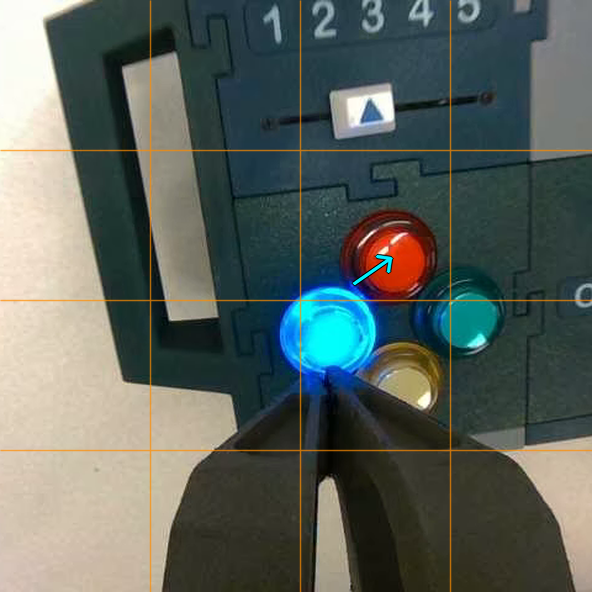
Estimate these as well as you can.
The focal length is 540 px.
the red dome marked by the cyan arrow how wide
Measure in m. 0.030 meters
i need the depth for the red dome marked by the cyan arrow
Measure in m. 0.171 meters
